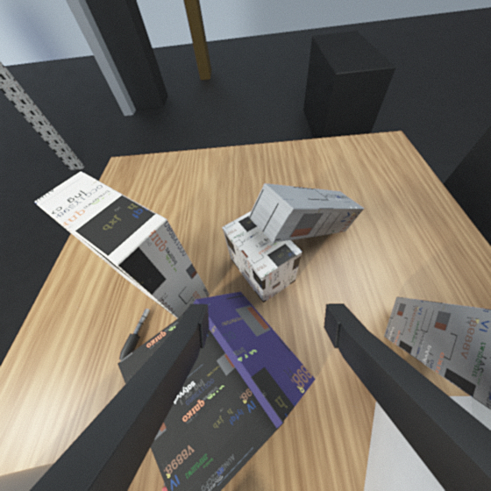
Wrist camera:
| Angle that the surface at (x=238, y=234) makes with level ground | 0° |
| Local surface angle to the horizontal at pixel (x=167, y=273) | 90° |
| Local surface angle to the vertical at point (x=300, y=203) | 57° |
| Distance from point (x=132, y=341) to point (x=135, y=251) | 145 millimeters |
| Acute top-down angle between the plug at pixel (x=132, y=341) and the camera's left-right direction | 76° |
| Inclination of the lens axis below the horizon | 55° |
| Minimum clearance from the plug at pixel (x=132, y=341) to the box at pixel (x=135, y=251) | 11 millimeters |
